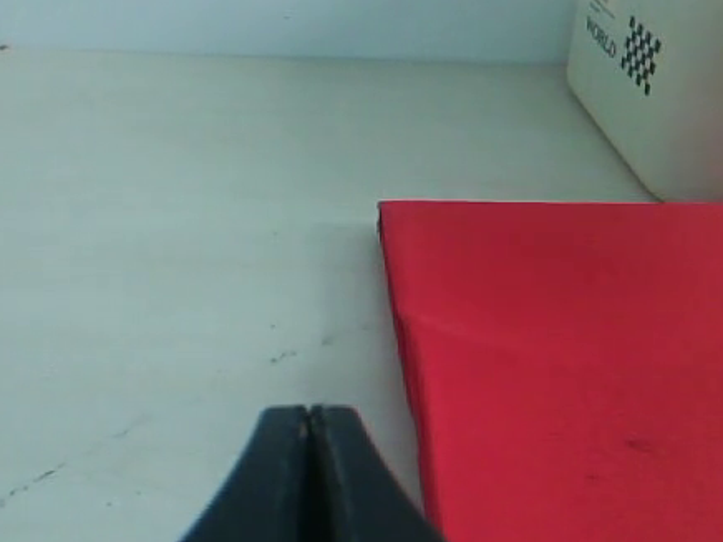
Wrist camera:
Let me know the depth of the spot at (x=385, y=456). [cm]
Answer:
33.2
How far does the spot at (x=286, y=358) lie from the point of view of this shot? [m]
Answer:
0.373
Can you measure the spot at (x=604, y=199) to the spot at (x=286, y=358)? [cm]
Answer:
23.6
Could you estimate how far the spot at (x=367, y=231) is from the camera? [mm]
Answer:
460
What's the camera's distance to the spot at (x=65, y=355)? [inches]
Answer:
14.3
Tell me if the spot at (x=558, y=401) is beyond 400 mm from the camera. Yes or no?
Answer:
No
